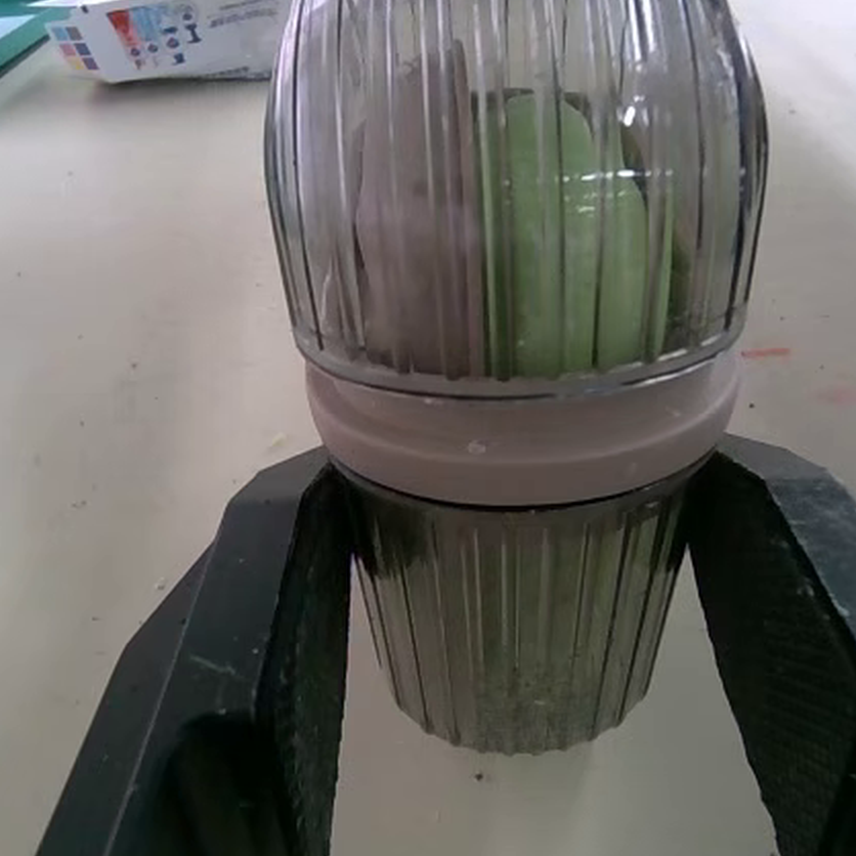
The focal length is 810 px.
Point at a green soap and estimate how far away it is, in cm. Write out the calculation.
Pixel: (562, 197)
Endpoints: (562, 101), (573, 371)
Span in the image = sqrt((573 - 562)^2 + (371 - 101)^2) = 270 px
Physical span ≈ 2.2 cm
Depth = focal length * physical span / span in the image = 810 * 2.2 / 270 = 6.6 cm
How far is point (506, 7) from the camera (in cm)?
6.7
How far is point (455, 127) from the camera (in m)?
0.07
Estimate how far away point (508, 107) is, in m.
0.07
